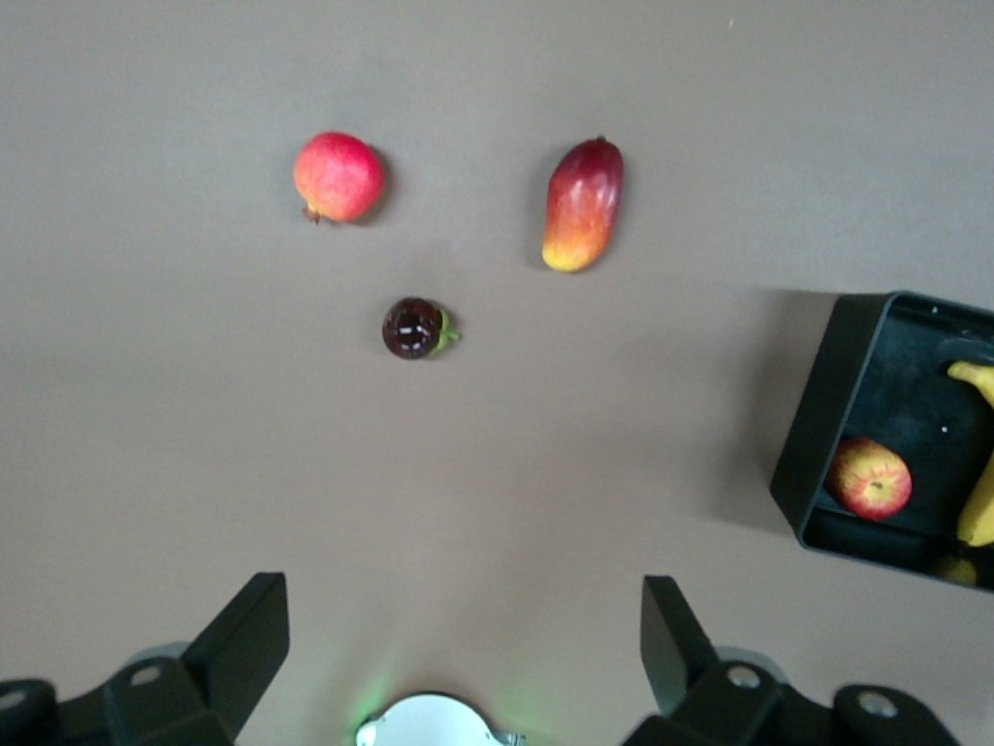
Q1. Would a robot be mistaken if it reported that the pinkish-red round fruit at [339, 179] appears right of the yellow banana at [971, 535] in the camera image?
A) yes
B) no
A1. A

Q2. Suppose the image is a map with north at the top. Is the apple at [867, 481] north of the pinkish-red round fruit at [339, 179]?
A) yes
B) no
A2. B

Q3. Splitting the image down the middle, would the left piece hold more or less of the apple than the right piece?
A) more
B) less
A3. B

Q4. Suppose the yellow banana stays put and the pinkish-red round fruit at [339, 179] is blown toward it. Would the pinkish-red round fruit at [339, 179] drift to the right in the photo?
A) no
B) yes
A4. B

